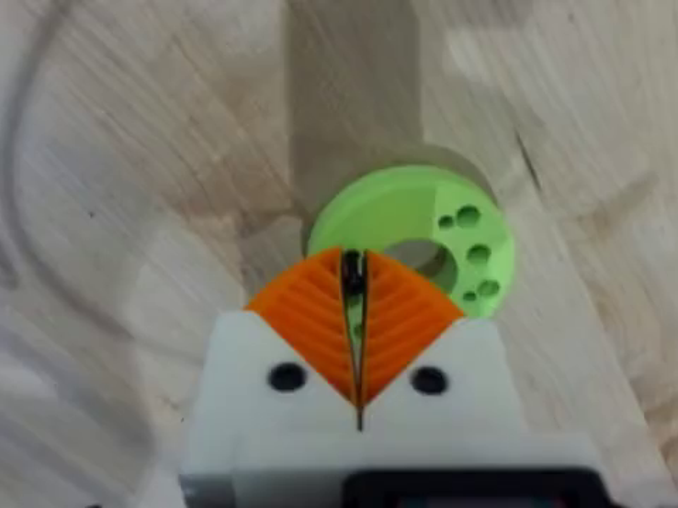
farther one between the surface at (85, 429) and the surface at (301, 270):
The surface at (85, 429).
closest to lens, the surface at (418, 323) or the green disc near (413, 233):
The surface at (418, 323).
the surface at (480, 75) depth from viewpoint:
196 mm.
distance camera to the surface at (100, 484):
297 mm.
